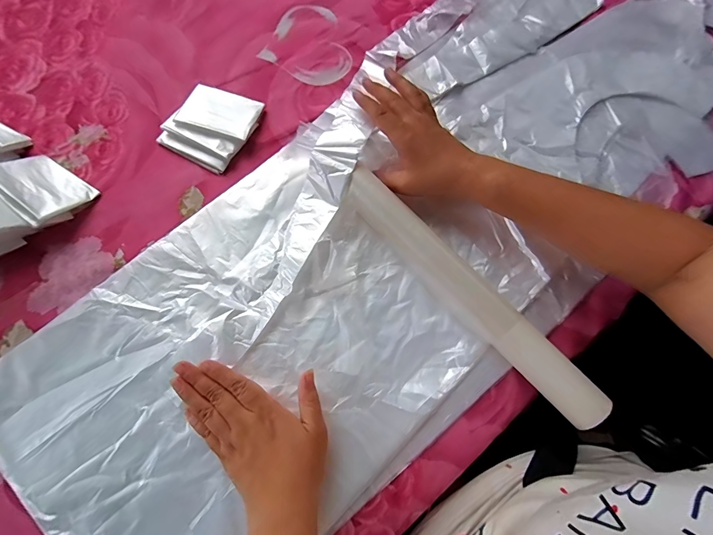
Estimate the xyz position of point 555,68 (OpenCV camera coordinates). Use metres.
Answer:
(0.254, -0.254, 0.454)

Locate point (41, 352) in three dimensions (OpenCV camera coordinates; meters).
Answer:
(-0.291, 0.079, 0.330)

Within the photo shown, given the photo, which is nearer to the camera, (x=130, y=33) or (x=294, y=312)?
(x=294, y=312)

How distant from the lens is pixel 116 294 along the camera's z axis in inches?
13.74

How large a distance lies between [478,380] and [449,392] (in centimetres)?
3.2

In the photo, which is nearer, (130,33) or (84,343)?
(84,343)

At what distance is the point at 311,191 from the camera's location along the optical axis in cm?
37.3

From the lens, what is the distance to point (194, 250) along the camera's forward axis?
0.37 meters

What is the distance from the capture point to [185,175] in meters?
0.40

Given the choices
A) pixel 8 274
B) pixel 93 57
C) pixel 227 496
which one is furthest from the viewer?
pixel 93 57

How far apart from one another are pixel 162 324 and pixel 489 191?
33.9cm

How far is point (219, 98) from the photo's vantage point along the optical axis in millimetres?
416

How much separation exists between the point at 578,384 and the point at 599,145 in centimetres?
28.7

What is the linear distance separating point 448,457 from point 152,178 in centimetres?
42.3

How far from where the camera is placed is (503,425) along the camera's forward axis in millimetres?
342

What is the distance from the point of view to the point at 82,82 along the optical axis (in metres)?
0.43

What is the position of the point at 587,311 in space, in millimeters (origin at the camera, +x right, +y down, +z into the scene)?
(244, 46, 375)

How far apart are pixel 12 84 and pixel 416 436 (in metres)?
0.60

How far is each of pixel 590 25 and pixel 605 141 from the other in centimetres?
18.6

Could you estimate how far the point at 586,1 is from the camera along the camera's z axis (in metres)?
0.49

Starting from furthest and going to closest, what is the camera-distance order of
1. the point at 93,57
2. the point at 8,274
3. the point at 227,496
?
1. the point at 93,57
2. the point at 8,274
3. the point at 227,496

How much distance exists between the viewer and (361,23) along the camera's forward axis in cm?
47.3

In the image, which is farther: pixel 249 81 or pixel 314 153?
pixel 249 81
